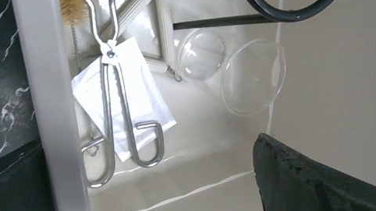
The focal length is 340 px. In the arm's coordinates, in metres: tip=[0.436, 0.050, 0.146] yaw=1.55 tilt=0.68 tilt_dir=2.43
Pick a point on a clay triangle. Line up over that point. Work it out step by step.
Clay triangle: pixel (158, 28)
Where the gripper would land: (86, 66)
Error right in the picture ≈ 0.058 m
Error up in the picture ≈ 0.023 m
Picture right, in the arm's axes = (cos(yaw), sin(yaw)) = (cos(1.55), sin(1.55)) = (0.021, 1.000)
Picture up, in the arm's axes = (-sin(yaw), cos(yaw)) = (-1.000, 0.021)
Move = error right × picture right + error up × picture up = 0.058 × (0.021, 1.000) + 0.023 × (-1.000, 0.021) = (-0.022, 0.058) m
Target = tip + move = (0.436, 0.050) + (-0.022, 0.058) = (0.414, 0.108) m
Distance to move = √((-0.022)² + 0.058²) = 0.062 m
Lined up before the move (within 0.02 m)? 0.062 ≥ 0.02, so no
